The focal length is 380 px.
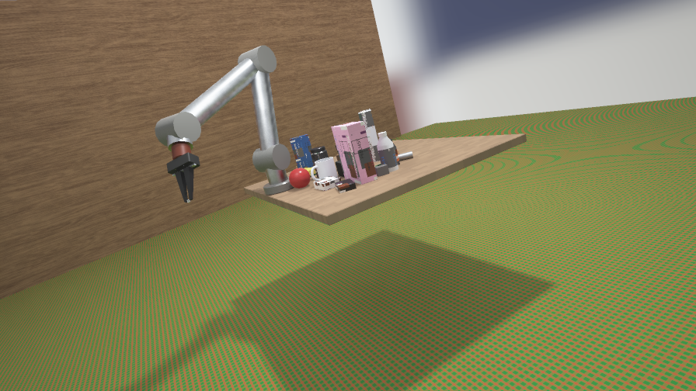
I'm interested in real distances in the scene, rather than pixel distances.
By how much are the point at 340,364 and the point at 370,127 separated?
3.041 ft

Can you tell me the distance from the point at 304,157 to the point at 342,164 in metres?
0.420

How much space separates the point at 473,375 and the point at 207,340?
1229mm

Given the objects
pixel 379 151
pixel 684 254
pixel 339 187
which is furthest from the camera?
pixel 684 254

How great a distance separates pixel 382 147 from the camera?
4.338ft

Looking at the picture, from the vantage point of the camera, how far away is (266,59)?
146.3cm

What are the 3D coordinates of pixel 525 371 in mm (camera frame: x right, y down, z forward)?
(536, 533, 1143)

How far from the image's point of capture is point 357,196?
1134 mm

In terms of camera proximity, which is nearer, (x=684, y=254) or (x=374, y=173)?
(x=374, y=173)

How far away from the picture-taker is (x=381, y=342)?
145.1cm

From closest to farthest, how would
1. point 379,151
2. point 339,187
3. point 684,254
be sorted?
point 339,187 < point 379,151 < point 684,254

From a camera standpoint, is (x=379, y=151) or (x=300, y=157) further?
(x=300, y=157)

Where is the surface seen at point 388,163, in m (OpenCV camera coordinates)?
(0.144, -0.114, 1.334)

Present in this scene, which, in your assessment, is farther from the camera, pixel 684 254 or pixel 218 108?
pixel 684 254

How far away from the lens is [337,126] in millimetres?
1303

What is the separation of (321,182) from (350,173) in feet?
0.359

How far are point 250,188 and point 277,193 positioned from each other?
355 millimetres

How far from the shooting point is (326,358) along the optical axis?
144.1cm

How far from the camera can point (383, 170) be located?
4.314ft

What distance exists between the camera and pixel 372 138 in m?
1.578

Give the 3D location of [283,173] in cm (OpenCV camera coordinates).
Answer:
(-25.9, -8.8, 151.3)

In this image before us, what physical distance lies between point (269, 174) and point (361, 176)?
428 mm

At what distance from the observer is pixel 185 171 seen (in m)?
1.223
